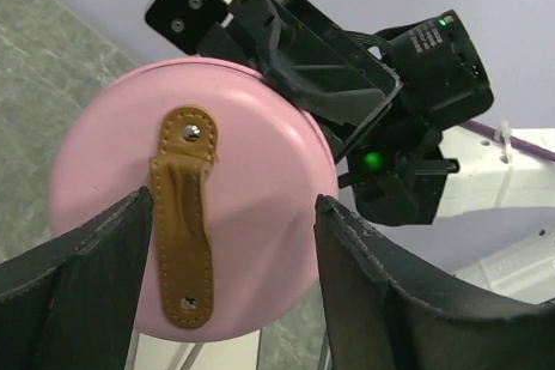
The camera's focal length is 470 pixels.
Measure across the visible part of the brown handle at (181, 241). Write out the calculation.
True size ≈ 7.9 cm
Endpoints: (179, 326), (185, 105)
Size in pixels = √((185 - 179)² + (326 - 105)²) = 221 px
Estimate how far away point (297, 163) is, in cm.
15.7
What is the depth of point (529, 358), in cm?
4.1
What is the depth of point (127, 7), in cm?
77.6
